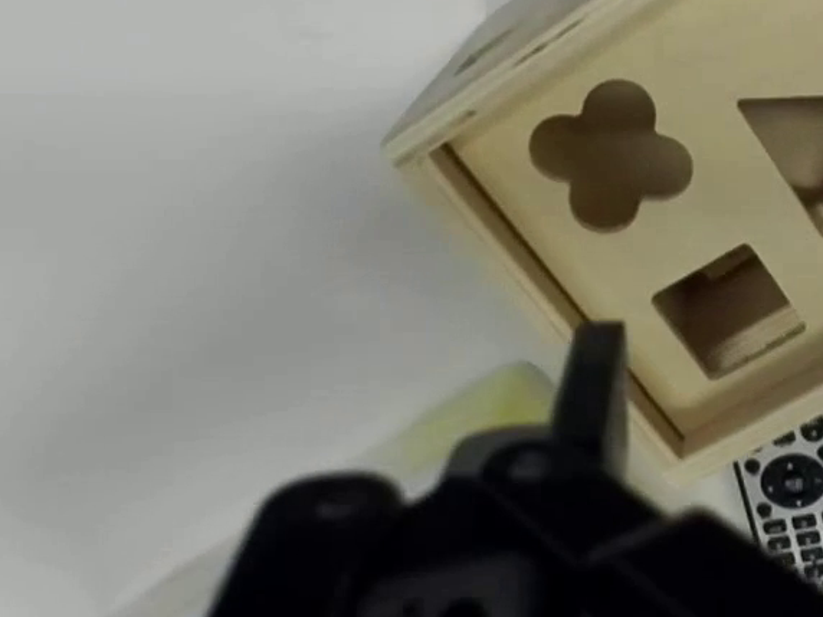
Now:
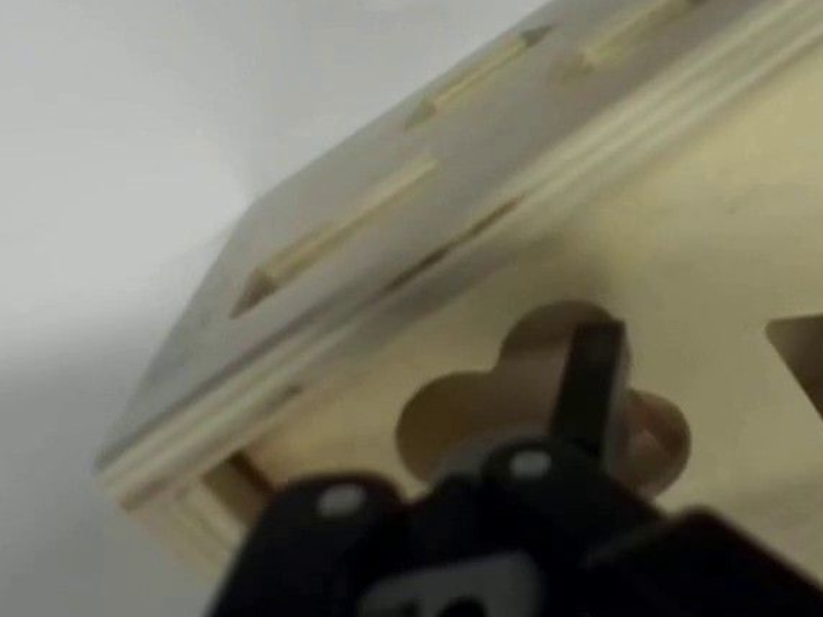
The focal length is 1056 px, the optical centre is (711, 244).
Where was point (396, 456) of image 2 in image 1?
[529, 161]
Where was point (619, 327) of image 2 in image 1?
[649, 96]
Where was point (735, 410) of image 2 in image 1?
[718, 151]
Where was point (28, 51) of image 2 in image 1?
out of view
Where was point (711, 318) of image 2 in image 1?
[701, 94]
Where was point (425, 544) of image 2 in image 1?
on the gripper
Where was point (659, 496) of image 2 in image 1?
[673, 197]
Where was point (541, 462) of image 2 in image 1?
on the gripper
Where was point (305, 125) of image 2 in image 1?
out of view
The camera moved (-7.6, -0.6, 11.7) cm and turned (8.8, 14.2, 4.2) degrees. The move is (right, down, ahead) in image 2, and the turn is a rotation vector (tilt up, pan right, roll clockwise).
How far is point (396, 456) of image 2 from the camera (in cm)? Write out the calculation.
Match in image 1: (529, 161)
Lens distortion: small
Without the rotation = (529, 161) rotated by (-8.8, -14.2, -4.2) degrees = (241, 349)
Disparity in x = 241 - 396 = -155 px
Pixels from centre = 241 - 711 = -470 px
Depth = (focal length * move right - pixels from centre * move ahead) / disparity = (1056 * (-7.6) - (-470) * 11.7) / (-155) = (-8025.6 - (-5499)) / (-155) = -2526.6 / (-155) = 16.3 cm
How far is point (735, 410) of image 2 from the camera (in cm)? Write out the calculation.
Match in image 1: (718, 151)
Lens distortion: small
Without the rotation = (718, 151) rotated by (-8.8, -14.2, -4.2) degrees = (450, 323)
Disparity in x = 450 - 735 = -285 px
Pixels from centre = 450 - 711 = -261 px
Depth = (focal length * move right - pixels from centre * move ahead) / disparity = (1056 * (-7.6) - (-261) * 11.7) / (-285) = (-8025.6 - (-3053.7)) / (-285) = -4971.9 / (-285) = 17.4 cm
